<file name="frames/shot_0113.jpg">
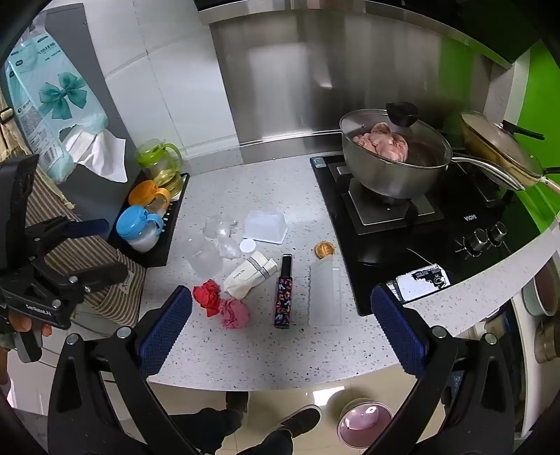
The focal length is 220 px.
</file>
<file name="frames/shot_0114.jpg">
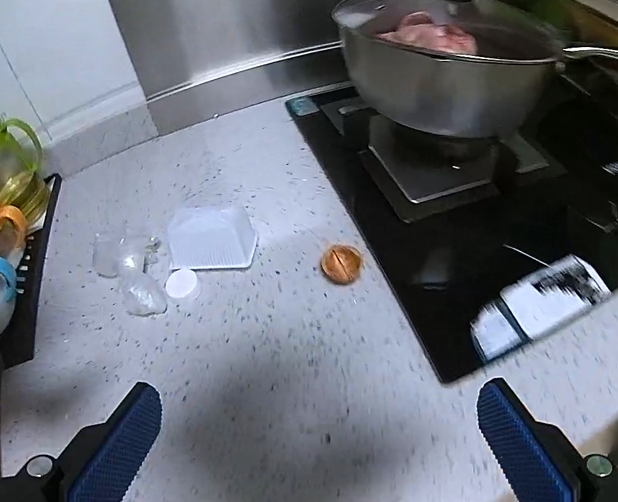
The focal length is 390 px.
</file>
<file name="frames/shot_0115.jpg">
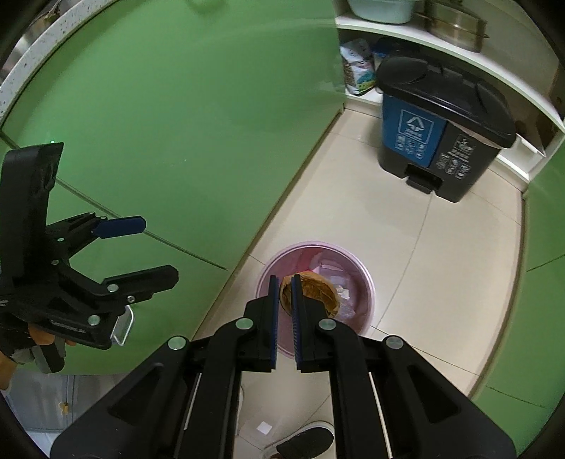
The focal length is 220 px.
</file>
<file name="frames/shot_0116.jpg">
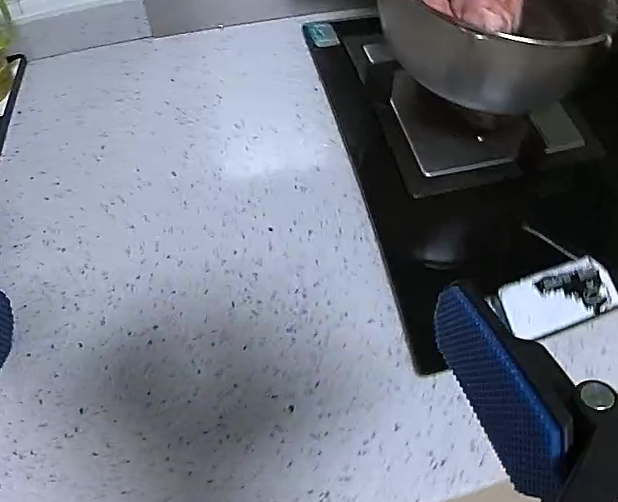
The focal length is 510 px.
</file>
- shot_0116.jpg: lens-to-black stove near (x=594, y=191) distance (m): 0.434
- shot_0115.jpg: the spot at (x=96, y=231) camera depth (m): 0.149
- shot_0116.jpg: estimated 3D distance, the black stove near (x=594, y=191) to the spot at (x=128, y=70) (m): 0.517
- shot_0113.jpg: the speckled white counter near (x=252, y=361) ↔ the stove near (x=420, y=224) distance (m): 0.409
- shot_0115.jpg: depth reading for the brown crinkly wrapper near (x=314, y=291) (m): 0.128
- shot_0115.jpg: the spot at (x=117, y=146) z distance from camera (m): 0.224
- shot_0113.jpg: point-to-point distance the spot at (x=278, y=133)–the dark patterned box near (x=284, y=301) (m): 0.424
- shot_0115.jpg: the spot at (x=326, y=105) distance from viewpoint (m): 0.684
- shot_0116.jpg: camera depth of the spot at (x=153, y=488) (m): 0.315
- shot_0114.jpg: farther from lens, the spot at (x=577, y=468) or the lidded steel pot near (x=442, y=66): lidded steel pot near (x=442, y=66)
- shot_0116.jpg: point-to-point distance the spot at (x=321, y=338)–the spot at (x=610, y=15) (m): 0.352
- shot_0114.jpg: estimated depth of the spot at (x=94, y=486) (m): 0.065
